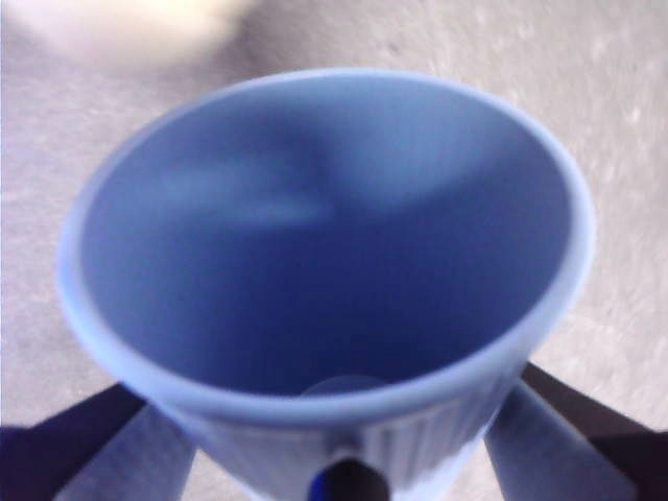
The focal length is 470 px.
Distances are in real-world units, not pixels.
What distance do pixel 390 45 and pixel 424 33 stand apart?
2.3cm

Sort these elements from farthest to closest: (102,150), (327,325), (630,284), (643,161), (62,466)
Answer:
1. (630,284)
2. (643,161)
3. (102,150)
4. (327,325)
5. (62,466)

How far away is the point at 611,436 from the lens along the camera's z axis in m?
0.077

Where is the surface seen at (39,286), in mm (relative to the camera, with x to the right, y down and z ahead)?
(-109, 13, 170)

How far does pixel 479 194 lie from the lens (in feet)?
0.328

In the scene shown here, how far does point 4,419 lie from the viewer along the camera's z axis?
0.176 m

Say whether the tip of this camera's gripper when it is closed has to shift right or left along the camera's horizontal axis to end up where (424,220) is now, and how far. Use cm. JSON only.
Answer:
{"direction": "right", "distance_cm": 2.0}

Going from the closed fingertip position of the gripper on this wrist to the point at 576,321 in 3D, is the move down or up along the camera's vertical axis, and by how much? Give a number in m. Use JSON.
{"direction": "down", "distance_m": 0.043}

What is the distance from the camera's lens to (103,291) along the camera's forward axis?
0.074 meters

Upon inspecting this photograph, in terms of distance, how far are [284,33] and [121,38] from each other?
6.3 centimetres

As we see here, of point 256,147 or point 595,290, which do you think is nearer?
point 256,147

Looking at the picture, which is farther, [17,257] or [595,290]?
[595,290]

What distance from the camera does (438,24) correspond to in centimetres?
24.1

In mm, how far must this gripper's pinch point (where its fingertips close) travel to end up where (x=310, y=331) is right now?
14

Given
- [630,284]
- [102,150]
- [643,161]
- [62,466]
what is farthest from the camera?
[630,284]

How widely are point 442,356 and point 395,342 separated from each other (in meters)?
0.017

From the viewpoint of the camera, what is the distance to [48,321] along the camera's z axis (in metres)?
0.175

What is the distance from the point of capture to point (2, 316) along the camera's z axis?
0.165m

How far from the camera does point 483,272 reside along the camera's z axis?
105 millimetres

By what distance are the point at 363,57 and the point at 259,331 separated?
0.482ft

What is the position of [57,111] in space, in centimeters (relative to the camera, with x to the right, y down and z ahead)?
(-9.5, -4.6, 15.7)

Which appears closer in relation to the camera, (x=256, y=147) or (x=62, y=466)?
(x=62, y=466)

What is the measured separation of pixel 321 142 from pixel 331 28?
121 millimetres

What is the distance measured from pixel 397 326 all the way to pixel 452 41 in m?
0.177

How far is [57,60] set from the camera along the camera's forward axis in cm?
15.3

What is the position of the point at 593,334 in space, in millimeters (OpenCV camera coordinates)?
(251, 86, 473)

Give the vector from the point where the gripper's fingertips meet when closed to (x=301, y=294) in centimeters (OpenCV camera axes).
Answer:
(-1.2, -1.3, 0.1)
